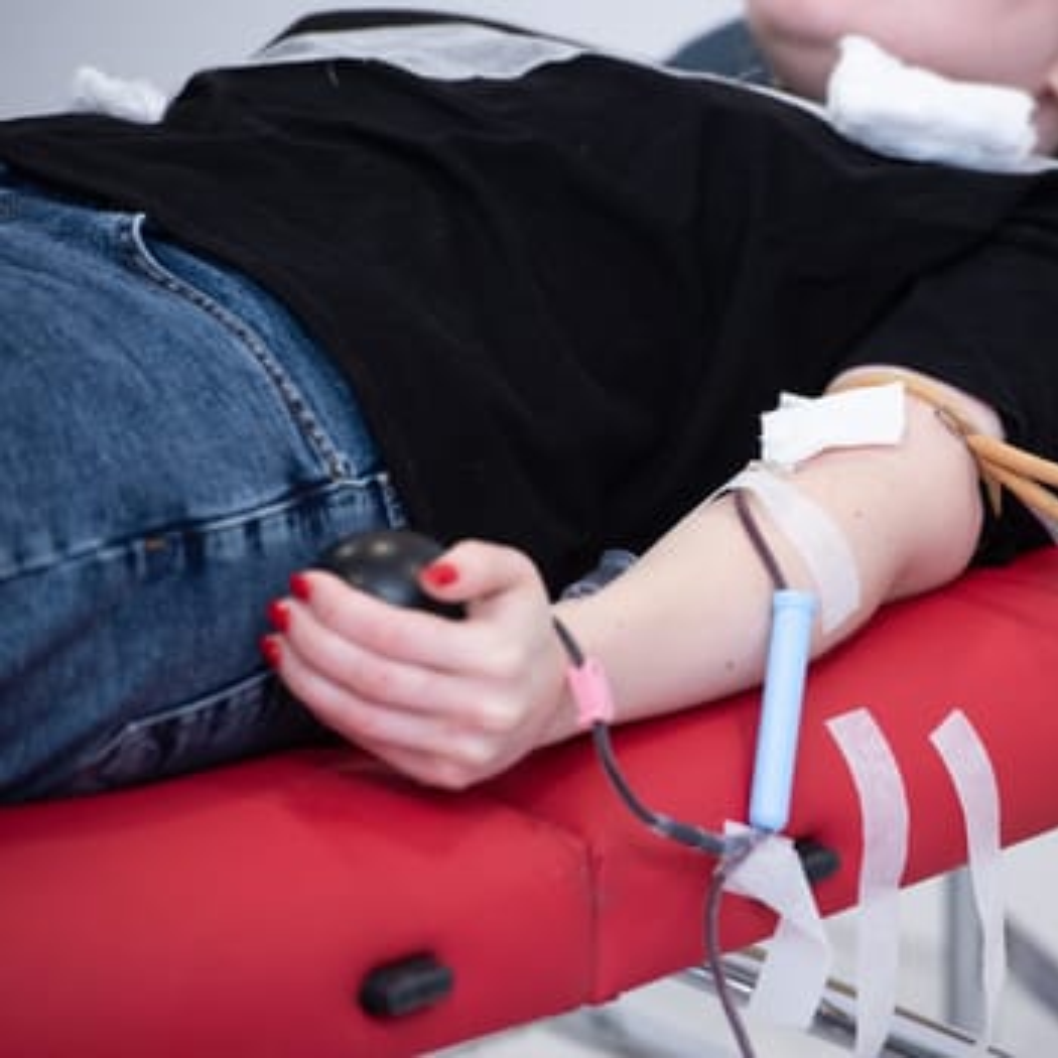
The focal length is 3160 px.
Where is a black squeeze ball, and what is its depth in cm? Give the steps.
Pixel: (388, 566)
Edge pixels: (334, 545), (464, 612)
Apparent size = √((464 − 334)² + (612 − 545)²) = 146 px
Real size ≈ 5.7 cm
Distance = focal length × real size ÷ apparent size = 3160 × 5.7 ÷ 146 = 123.4 cm
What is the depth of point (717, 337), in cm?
157.0
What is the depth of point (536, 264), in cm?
153.8
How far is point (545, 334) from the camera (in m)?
1.505
